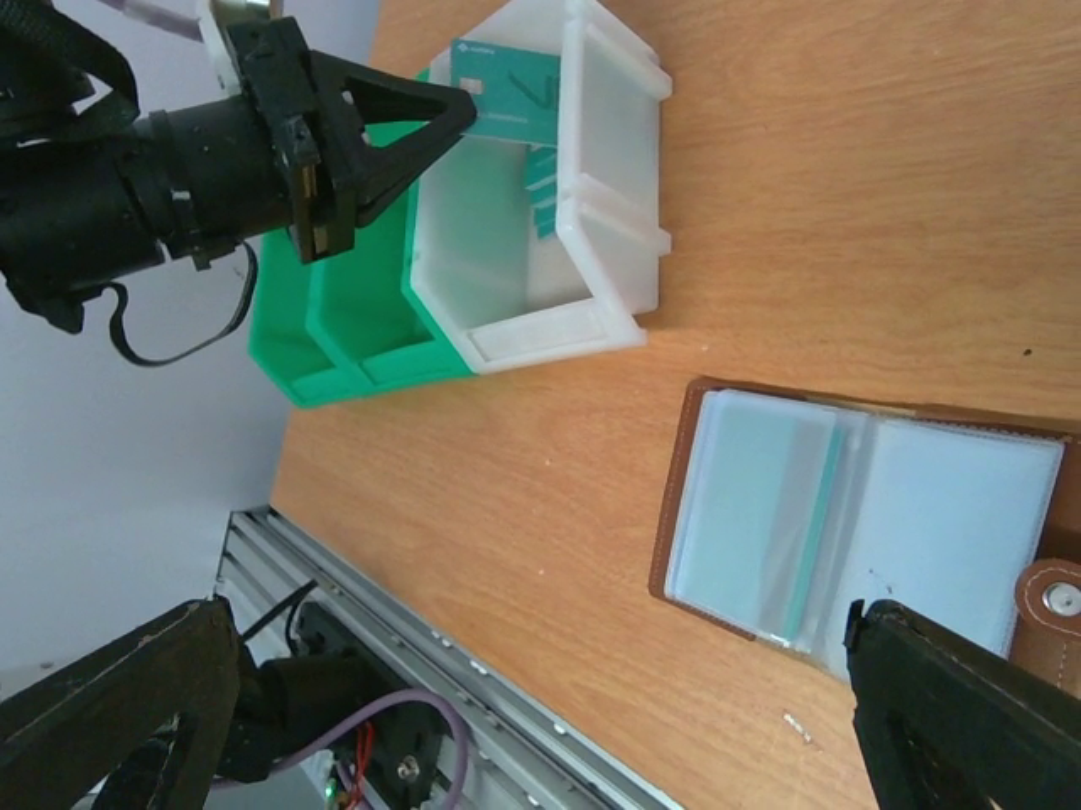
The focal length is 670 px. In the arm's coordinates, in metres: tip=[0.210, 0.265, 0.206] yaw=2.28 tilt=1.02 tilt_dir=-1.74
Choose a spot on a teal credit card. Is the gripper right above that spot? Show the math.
Teal credit card: at (512, 83)
Spot straight below the gripper: (941, 604)
Gap right in the picture ≈ -0.141 m
Gap up in the picture ≈ 0.250 m
Picture right, in the arm's axes = (cos(yaw), sin(yaw)) = (cos(2.28), sin(2.28)) = (-0.651, 0.759)
Picture up, in the arm's axes = (-sin(yaw), cos(yaw)) = (-0.759, -0.651)
Move = gap right × picture right + gap up × picture up = -0.141 × (-0.651, 0.759) + 0.250 × (-0.759, -0.651) = (-0.098, -0.270) m
New position = tip + move = (0.210, 0.265) + (-0.098, -0.270) = (0.112, -0.005) m
Length of the move = √((-0.098)² + (-0.270)²) = 0.287 m
Lined up (within 0.02 m)? 0.287 ≥ 0.02, so no
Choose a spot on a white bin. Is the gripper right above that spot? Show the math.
White bin: at (516, 299)
Spot straight below the gripper: (941, 604)
Gap right in the picture ≈ -0.210 m
Gap up in the picture ≈ 0.173 m
Picture right, in the arm's axes = (cos(yaw), sin(yaw)) = (cos(2.28), sin(2.28)) = (-0.651, 0.759)
Picture up, in the arm's axes = (-sin(yaw), cos(yaw)) = (-0.759, -0.651)
Move = gap right × picture right + gap up × picture up = -0.210 × (-0.651, 0.759) + 0.173 × (-0.759, -0.651) = (0.005, -0.272) m
New position = tip + move = (0.210, 0.265) + (0.005, -0.272) = (0.215, -0.007) m
Length of the move = √(0.005² + (-0.272)²) = 0.272 m
Lined up (within 0.02 m)? 0.272 ≥ 0.02, so no
